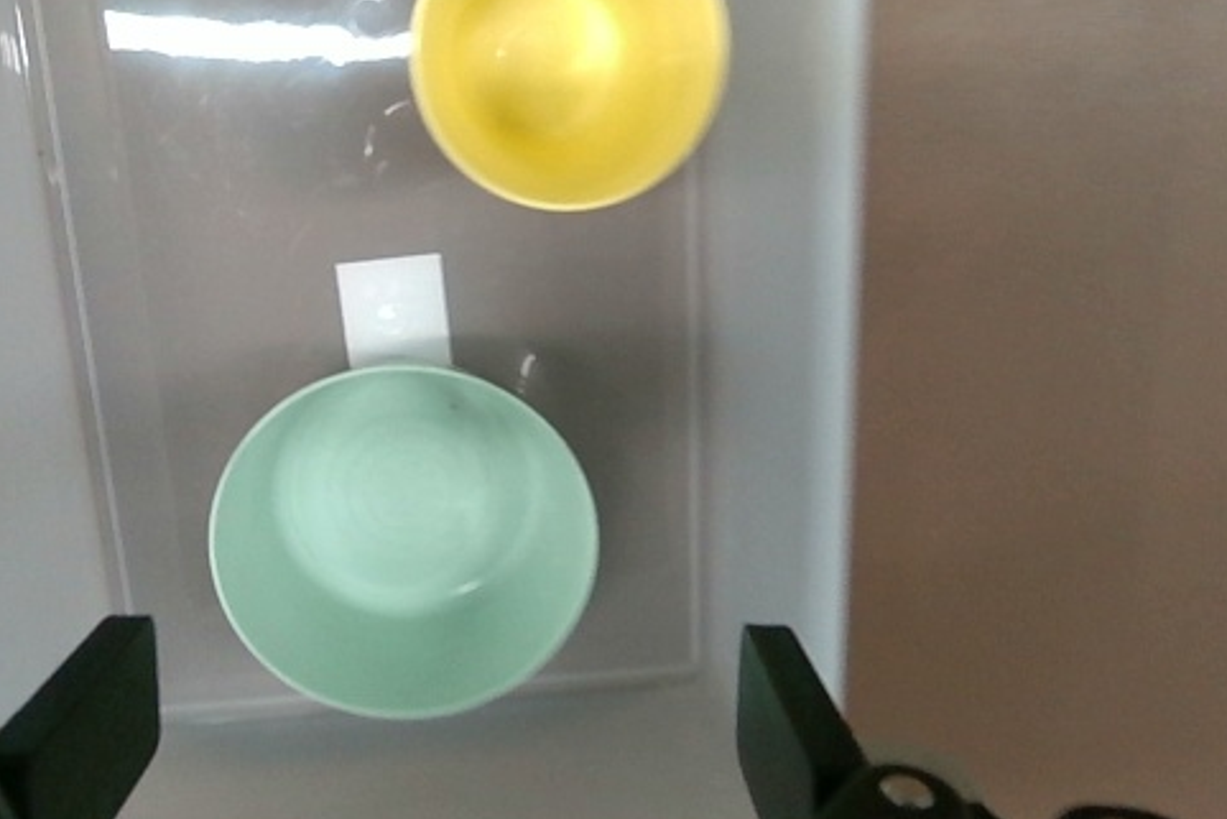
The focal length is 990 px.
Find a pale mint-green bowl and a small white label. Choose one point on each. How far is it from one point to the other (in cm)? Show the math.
Pale mint-green bowl: at (399, 514), depth ~ 35.6 cm
Small white label: at (394, 307), depth ~ 33.9 cm
Gap in the image plane ~ 7.4 cm
Depth gap = 35.6 - 33.9 = 1.7 cm
Straight-line distance = sqrt(gap in the image plane**2 + depth gap**2) = sqrt(7.4**2 + 1.7**2) = 7.6 cm
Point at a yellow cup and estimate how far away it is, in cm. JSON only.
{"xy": [570, 14], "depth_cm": 31.7}
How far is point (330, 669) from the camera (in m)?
0.334
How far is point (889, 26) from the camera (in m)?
0.328
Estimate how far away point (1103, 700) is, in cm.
39.1
